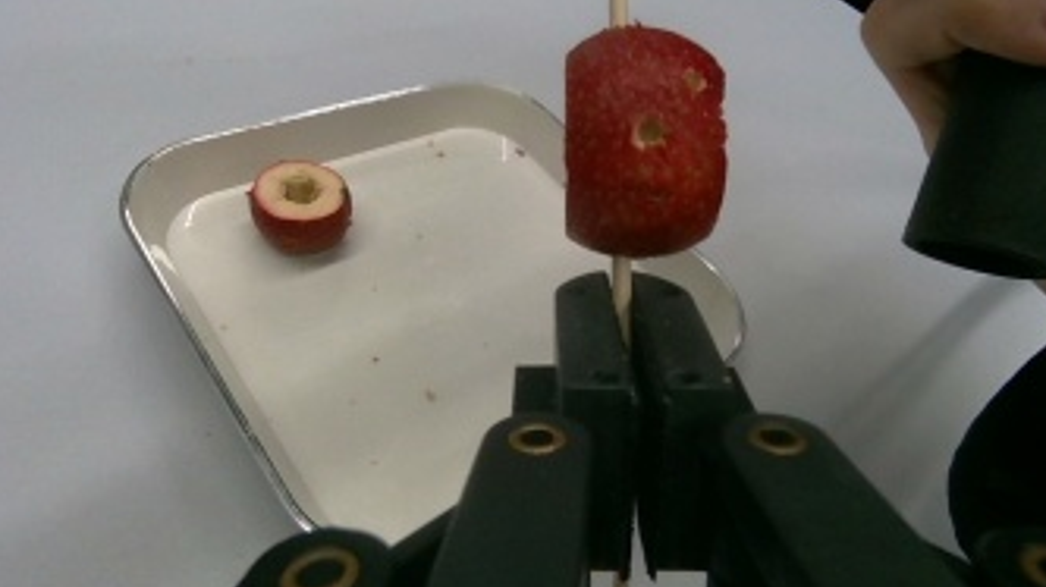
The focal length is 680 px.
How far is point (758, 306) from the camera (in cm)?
25.3
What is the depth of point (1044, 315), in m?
0.292
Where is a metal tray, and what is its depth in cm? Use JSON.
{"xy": [362, 343], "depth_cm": 19.6}
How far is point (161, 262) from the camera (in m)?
0.193
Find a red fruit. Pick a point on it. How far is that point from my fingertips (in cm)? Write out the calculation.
Where the fingertips would meet: at (605, 337), depth ≈ 11.4 cm
Red fruit: at (645, 80), depth ≈ 8.2 cm
Forward = object depth - fingertip depth = 8.2 - 11.4 = -3.2 cm
Right of the fingertips ≈ 0.2 cm
Down from the fingertips ≈ -3.3 cm
Total distance = √(forward² + right² + down²) = √((-3.2)² + 0.2² + (-3.3)²) = 4.6 cm
